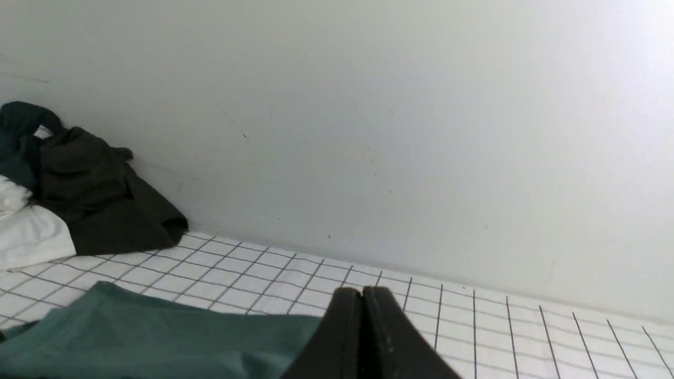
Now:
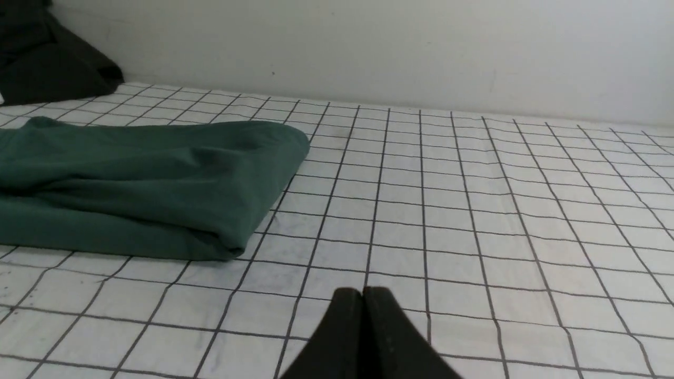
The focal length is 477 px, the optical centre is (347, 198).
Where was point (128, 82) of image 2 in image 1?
[192, 231]
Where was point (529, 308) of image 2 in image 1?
out of view
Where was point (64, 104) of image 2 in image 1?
[129, 258]
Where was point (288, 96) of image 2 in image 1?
[341, 260]
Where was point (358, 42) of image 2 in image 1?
[416, 221]
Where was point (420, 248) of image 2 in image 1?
out of view
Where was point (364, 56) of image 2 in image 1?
[421, 233]
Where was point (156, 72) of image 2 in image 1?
[219, 224]
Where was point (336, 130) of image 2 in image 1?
hidden
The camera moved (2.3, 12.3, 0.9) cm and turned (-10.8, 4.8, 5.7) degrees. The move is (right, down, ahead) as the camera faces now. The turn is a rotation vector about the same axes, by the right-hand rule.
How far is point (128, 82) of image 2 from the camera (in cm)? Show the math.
Match in image 1: (192, 231)
Lens distortion: small
Without the rotation = (192, 231) rotated by (10.8, -4.8, -5.7) degrees = (146, 158)
Parallax in y = 158 − 82 = 76 px
Pixels from centre = 158 − 198 = -40 px
Depth = (focal length × move down − pixels from centre × move ahead) ÷ parallax = (477 × 12.3 − (-40) × 0.9) ÷ 76 = (5867.1 − (-36)) ÷ 76 = 5903.1 ÷ 76 = 77.7 cm
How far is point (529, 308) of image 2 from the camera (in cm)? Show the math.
Match in image 1: out of view, so can't triangulate
Estimated depth ≈ 36.3 cm
